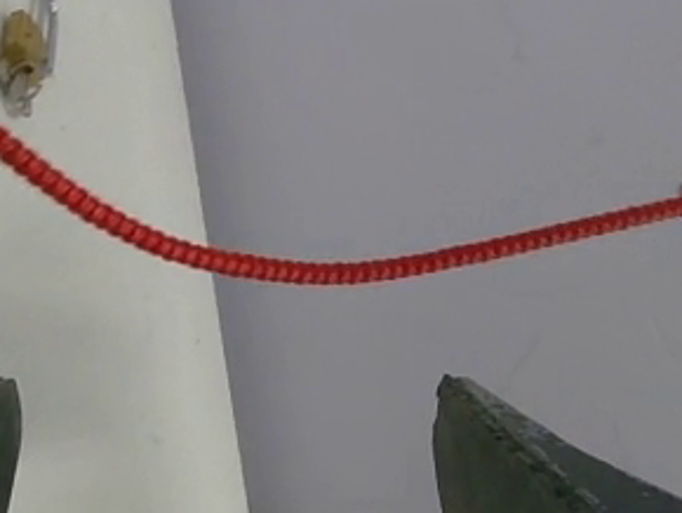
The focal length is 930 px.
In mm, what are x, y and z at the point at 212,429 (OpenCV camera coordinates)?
(-97, 130, 684)

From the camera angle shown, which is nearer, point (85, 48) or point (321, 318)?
point (85, 48)

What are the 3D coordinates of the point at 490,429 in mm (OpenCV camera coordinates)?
(18, 22, 119)

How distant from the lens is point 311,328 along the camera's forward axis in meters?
0.804

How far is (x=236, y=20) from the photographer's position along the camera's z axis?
2.797 ft

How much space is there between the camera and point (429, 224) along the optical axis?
807 mm

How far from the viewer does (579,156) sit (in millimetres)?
802

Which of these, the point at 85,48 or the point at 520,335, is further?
the point at 520,335

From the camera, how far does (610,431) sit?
0.766 meters

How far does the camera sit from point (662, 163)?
792 millimetres

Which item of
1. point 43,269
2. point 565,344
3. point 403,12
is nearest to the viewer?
point 43,269

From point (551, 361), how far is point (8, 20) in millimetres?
514

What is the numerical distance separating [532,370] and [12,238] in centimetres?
48.8

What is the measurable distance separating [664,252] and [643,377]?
0.102 m

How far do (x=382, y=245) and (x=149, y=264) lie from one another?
0.256 meters

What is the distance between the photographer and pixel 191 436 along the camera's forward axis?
626mm

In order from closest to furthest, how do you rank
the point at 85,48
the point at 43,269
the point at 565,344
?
the point at 43,269
the point at 85,48
the point at 565,344

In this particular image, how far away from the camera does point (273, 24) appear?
84.8 centimetres

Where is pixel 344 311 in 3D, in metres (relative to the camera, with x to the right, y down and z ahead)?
(0.001, 0.048, 0.804)

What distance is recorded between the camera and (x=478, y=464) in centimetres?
12.2

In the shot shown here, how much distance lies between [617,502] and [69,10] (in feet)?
1.717

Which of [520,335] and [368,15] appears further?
[368,15]

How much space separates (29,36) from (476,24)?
0.472 metres
